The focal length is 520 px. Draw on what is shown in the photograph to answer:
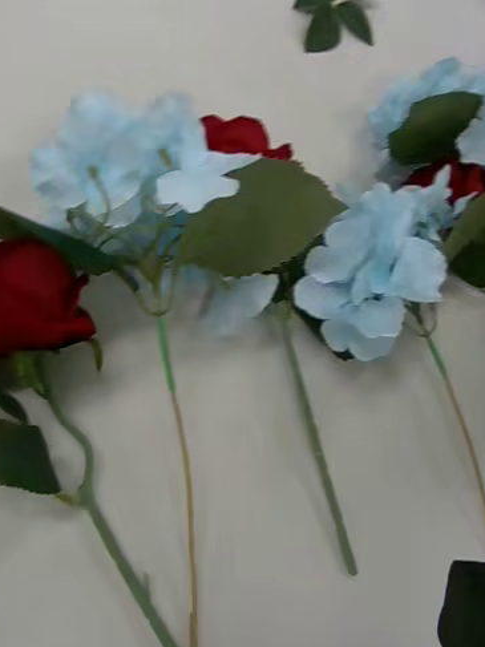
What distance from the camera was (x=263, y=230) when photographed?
1.028 feet

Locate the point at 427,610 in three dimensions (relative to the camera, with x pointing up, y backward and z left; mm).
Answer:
(-186, -341, -119)

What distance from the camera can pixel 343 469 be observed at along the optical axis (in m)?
0.356

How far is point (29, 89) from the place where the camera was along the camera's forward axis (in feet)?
1.236

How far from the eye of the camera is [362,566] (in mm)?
335

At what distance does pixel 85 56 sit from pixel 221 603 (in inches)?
16.07

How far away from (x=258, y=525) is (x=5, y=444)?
15.7cm

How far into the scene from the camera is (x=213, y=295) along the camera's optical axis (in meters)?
0.369

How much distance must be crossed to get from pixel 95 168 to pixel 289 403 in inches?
7.72

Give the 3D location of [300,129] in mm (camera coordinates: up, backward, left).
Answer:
(176, -472, -53)

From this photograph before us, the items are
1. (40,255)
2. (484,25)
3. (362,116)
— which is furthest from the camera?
(484,25)

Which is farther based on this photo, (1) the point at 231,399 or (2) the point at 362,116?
(2) the point at 362,116

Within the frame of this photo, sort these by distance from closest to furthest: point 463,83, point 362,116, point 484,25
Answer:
1. point 463,83
2. point 362,116
3. point 484,25

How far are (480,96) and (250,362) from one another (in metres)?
0.276

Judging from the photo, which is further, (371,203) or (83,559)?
(371,203)

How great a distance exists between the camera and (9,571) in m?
0.259

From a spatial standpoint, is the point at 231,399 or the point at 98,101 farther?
the point at 231,399

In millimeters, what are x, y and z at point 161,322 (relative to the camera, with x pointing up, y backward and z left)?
(1, -339, 53)

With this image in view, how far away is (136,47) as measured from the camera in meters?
0.435

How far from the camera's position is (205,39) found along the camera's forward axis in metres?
0.471

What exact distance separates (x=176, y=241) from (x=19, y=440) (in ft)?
0.470

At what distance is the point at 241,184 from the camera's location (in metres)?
0.289

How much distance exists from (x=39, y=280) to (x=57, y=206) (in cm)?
5.0
